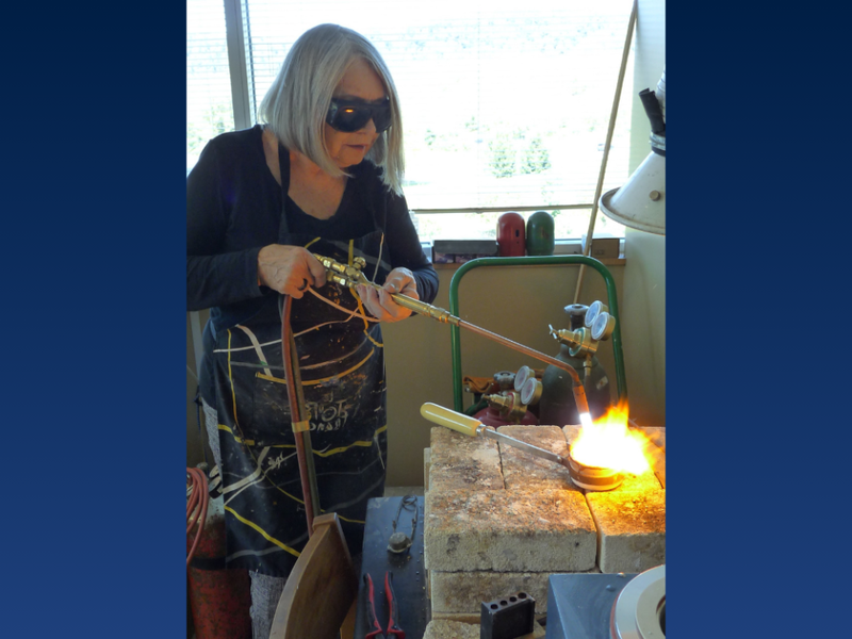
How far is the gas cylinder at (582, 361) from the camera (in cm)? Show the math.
Opposite edges: (578, 303), (572, 425)
Physical size parallel to the image plane ≈ 28.4 cm
Size in the image = √((578 − 572)² + (425 − 303)²) = 122 px
Focal length ≈ 630 px
Depth = focal length × physical size / size in the image = 630 × 28.4 / 122 = 146.7 cm
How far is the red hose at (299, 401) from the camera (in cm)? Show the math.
Opposite edges: (283, 303), (313, 523)
Physical size parallel to the image plane ≈ 27.9 cm
Size in the image = √((313 − 283)² + (523 − 303)²) = 222 px
Depth = focal length × physical size / size in the image = 630 × 27.9 / 222 = 79.2 cm
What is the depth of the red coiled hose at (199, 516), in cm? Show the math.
Opposite edges: (189, 467), (189, 564)
Physical size parallel to the image plane ≈ 18.9 cm
Size in the image = 564 − 467 = 97 px
Depth = focal length × physical size / size in the image = 630 × 18.9 / 97 = 122.8 cm
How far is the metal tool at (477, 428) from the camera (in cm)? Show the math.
Opposite edges: (420, 413), (618, 486)
Physical size parallel to the image plane ≈ 26.7 cm
Size in the image = √((618 − 420)² + (486 − 413)²) = 211 px
Depth = focal length × physical size / size in the image = 630 × 26.7 / 211 = 79.7 cm
